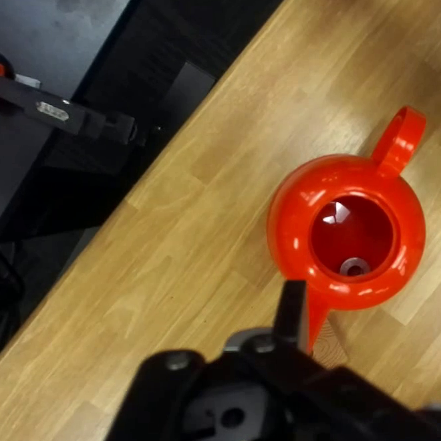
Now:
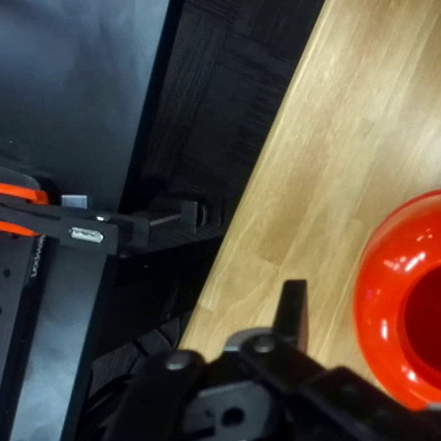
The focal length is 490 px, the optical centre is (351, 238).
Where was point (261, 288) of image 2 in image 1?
[186, 199]
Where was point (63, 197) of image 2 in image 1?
[17, 76]
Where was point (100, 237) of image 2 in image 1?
[66, 117]
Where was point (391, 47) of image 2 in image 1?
[331, 43]
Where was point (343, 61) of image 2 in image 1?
[294, 42]
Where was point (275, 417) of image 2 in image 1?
on the gripper
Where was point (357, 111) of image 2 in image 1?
[296, 82]
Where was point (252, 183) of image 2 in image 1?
[198, 113]
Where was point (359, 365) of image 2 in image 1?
[253, 275]
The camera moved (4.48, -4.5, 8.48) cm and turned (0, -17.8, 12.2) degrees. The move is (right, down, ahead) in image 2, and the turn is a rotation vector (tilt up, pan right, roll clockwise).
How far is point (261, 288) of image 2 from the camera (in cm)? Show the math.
In image 1: (186, 199)
Lens distortion: small
Corrected for the turn = (186, 199) rotated by (0, 17.8, -12.2) degrees = (339, 219)
Disparity in x = 339 - 261 = 78 px
Pixels from centre = 339 - 351 = -12 px
Depth = (focal length × move right - pixels from centre × move ahead) / disparity = (490 × 4.48 - (-12) × 8.48) / 78 = (2195.2 - (-101.76)) / 78 = 2296.96 / 78 = 29.4 cm
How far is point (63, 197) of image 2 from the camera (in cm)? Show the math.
In image 1: (17, 76)
Lens distortion: small
Corrected for the turn = (17, 76) rotated by (0, 17.8, -12.2) degrees = (184, 148)
Disparity in x = 184 - 63 = 121 px
Pixels from centre = 184 - 351 = -167 px
Depth = (focal length × move right - pixels from centre × move ahead) / disparity = (490 × 4.48 - (-167) × 8.48) / 121 = (2195.2 - (-1416.16)) / 121 = 3611.36 / 121 = 29.8 cm
